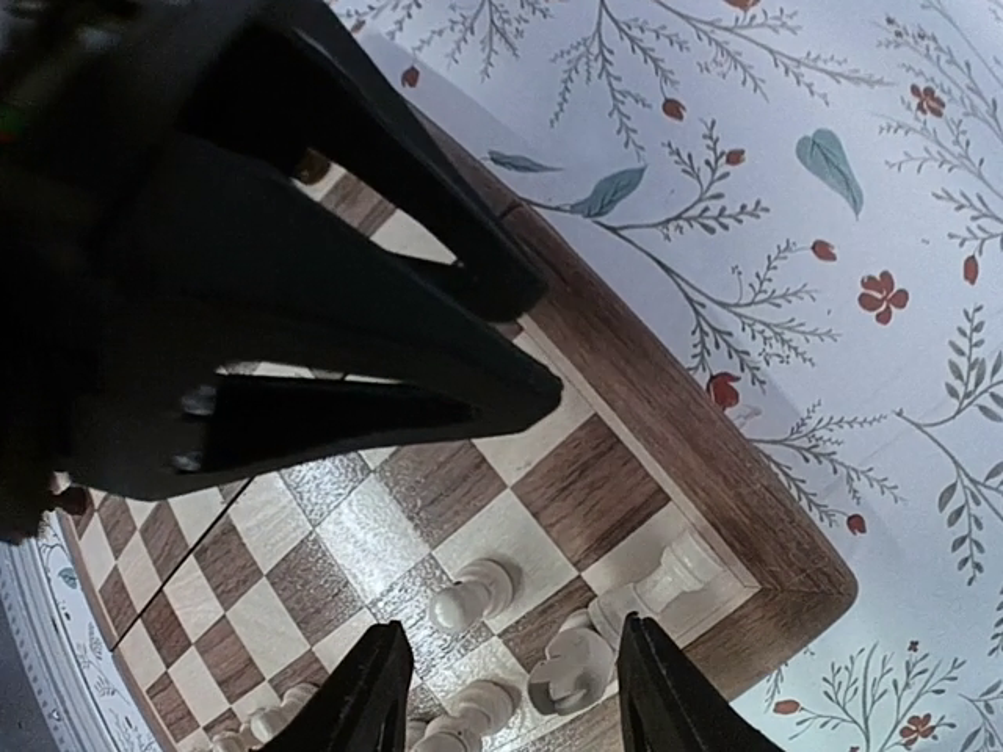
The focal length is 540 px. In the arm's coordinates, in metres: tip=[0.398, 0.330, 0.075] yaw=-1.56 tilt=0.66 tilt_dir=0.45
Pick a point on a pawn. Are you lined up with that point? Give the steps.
Pawn: at (481, 591)
Going straight down, the gripper lands at: (559, 591)
Gap right in the picture: about -0.017 m
Gap up in the picture: about 0.003 m
Picture right, in the arm's axes = (cos(yaw), sin(yaw)) = (cos(-1.56), sin(-1.56)) = (0.011, -1.000)
Picture up, in the arm's axes = (-sin(yaw), cos(yaw)) = (1.000, 0.011)
Move = gap right * picture right + gap up * picture up = -0.017 * (0.011, -1.000) + 0.003 * (1.000, 0.011) = (0.003, 0.017) m
Target = tip + move = (0.398, 0.330) + (0.003, 0.017) = (0.401, 0.347) m
Length of the move = sqrt(0.003^2 + 0.017^2) = 0.017 m
Lined up (within 0.02 m)? 0.017 < 0.02, so yes
